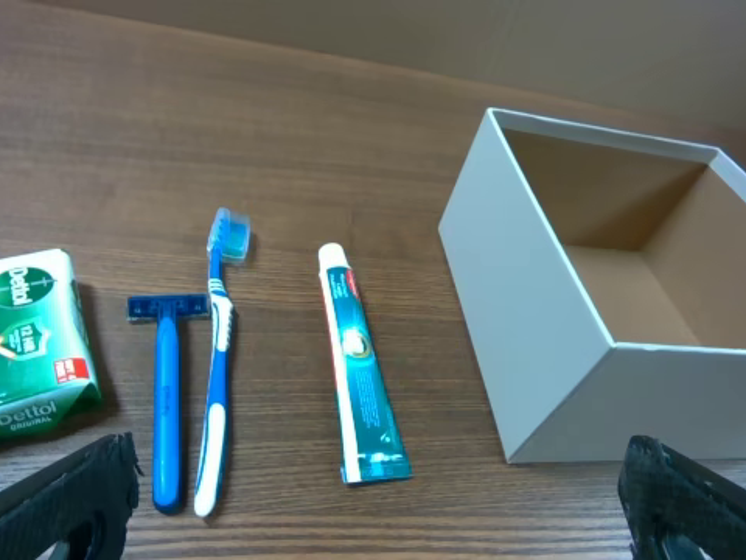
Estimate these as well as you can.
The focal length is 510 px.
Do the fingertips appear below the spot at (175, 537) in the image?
No.
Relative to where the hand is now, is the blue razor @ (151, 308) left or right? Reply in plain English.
left
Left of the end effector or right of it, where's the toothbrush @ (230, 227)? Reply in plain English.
That's left.
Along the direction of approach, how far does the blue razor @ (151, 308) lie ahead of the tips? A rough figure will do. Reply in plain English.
6 in in the pointing direction.
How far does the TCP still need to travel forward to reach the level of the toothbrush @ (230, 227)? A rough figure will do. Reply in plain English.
It's 9 in.
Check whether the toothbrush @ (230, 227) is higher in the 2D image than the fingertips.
Yes.
